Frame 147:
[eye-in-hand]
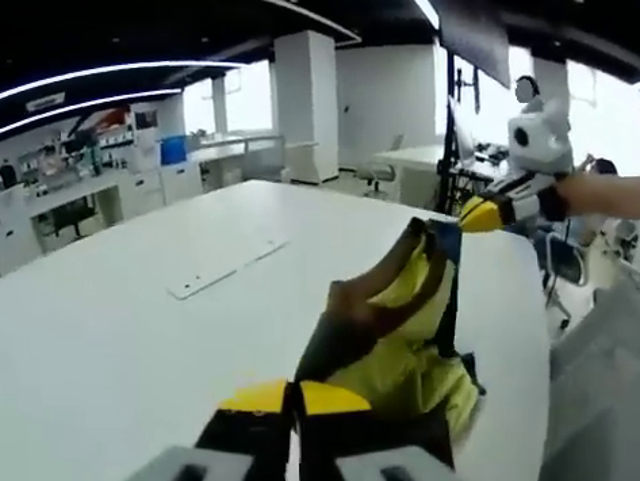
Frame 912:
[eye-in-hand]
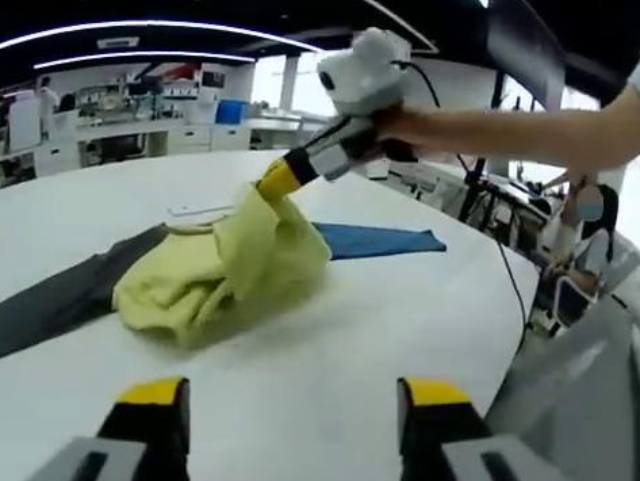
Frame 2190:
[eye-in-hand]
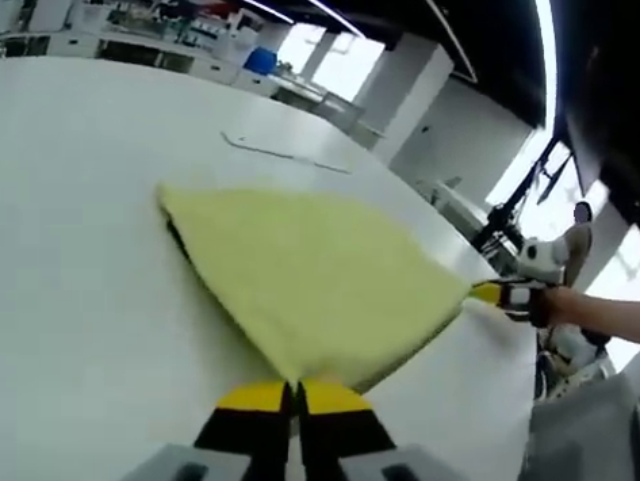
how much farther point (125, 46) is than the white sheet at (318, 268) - 171 cm
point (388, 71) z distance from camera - 418 cm
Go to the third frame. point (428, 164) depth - 503 cm
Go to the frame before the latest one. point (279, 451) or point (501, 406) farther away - point (501, 406)
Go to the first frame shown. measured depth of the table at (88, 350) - 31 cm
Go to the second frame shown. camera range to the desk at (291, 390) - 23 cm
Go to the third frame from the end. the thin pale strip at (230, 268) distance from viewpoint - 55 cm
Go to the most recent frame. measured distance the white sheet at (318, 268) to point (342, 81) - 629 cm
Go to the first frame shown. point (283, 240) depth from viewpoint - 68 cm
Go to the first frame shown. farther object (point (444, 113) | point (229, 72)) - point (229, 72)
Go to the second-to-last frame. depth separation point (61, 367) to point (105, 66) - 396 cm
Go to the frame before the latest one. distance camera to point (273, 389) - 23 cm
